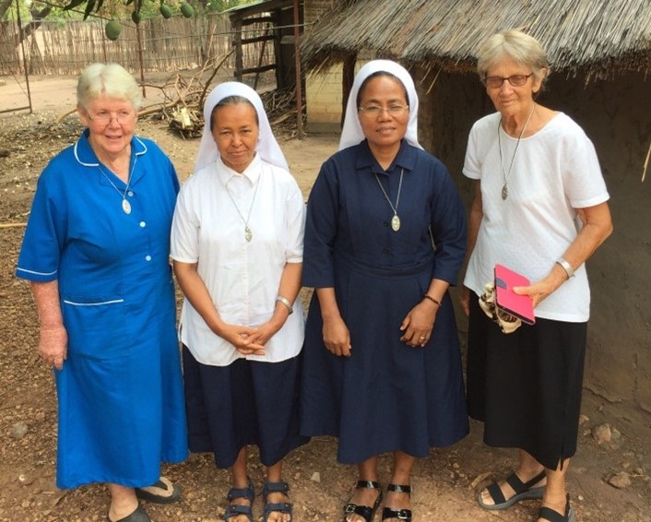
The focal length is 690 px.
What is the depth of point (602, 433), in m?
3.648
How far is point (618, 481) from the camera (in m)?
3.283
